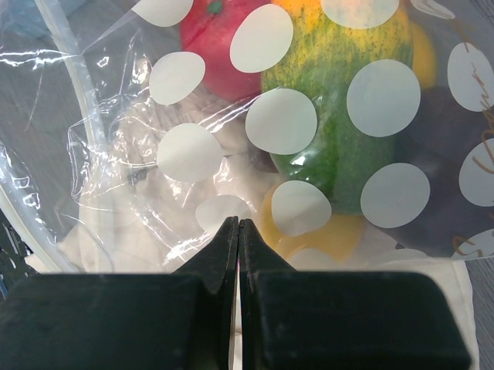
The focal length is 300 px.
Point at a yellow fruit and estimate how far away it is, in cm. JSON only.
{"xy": [424, 65], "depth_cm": 11.4}
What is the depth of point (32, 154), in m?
0.329
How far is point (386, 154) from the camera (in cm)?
12.1
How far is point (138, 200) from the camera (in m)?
0.238
